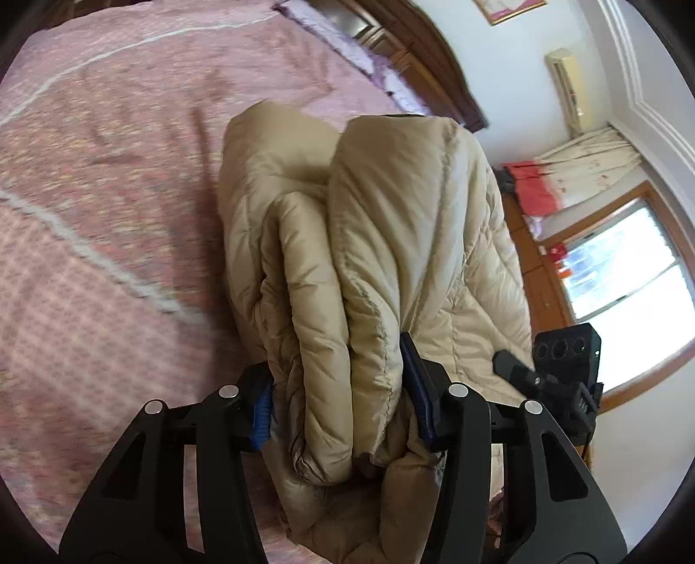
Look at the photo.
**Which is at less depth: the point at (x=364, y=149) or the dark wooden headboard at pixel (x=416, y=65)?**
point at (x=364, y=149)

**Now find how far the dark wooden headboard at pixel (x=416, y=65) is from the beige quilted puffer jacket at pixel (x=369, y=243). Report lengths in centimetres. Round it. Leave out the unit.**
196

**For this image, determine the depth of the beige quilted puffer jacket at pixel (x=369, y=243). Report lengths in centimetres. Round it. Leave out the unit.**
10

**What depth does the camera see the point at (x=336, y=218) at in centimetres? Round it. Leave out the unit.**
10

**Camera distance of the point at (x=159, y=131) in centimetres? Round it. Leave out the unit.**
15

